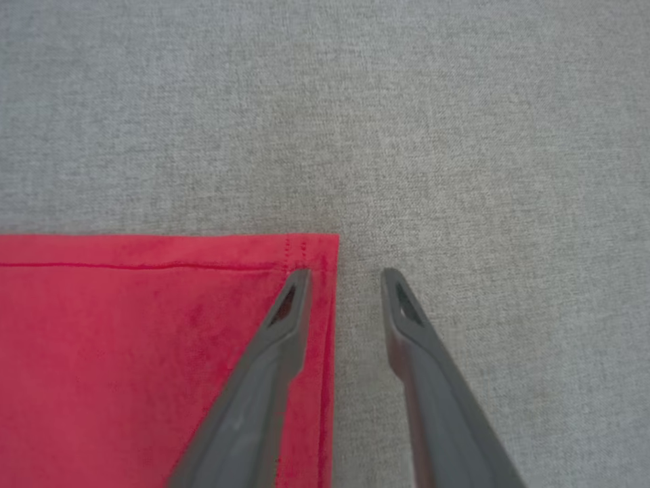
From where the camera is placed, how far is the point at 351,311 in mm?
113

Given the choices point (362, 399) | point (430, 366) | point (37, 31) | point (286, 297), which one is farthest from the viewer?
point (37, 31)

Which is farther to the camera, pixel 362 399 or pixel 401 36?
pixel 401 36

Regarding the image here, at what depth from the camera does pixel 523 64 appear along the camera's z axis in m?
0.133

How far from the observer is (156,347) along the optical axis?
0.106 metres

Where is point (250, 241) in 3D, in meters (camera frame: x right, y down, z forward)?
(-0.024, -0.001, 0.113)

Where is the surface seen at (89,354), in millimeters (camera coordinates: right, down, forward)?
(-71, 34, 106)

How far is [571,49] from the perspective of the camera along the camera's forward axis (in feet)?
0.449

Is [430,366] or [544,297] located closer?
[430,366]

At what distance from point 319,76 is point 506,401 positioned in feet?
0.454

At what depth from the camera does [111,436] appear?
0.102 meters

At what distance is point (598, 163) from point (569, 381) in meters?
0.089

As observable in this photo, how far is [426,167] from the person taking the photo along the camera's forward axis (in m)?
0.122

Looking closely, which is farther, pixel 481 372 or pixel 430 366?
pixel 481 372

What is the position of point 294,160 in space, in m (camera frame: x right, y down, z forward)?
(-0.011, -0.030, 0.121)

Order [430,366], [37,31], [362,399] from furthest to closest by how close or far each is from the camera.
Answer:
[37,31] > [362,399] > [430,366]

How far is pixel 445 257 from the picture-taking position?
11.7 centimetres

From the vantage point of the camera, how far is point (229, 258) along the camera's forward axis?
111mm

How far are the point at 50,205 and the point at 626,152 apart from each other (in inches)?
8.80

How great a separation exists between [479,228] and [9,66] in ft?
0.606

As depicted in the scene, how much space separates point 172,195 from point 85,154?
3.4 centimetres

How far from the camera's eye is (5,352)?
0.105 meters

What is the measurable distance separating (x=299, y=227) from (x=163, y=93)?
71mm
